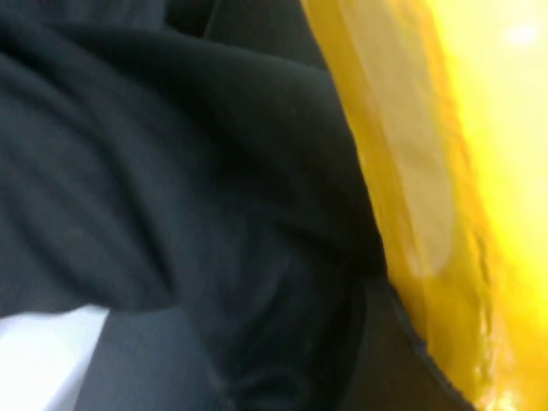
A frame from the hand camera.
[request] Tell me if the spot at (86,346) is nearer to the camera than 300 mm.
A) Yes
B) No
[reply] B)
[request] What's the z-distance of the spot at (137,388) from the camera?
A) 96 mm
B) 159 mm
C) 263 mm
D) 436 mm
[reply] D)
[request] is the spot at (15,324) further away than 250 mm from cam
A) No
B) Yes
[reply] B)
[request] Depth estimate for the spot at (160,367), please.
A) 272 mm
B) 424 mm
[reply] B)
